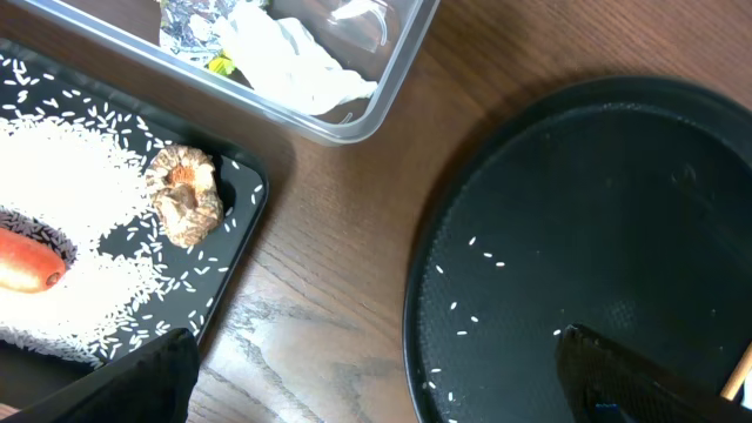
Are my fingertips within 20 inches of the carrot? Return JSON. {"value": true}
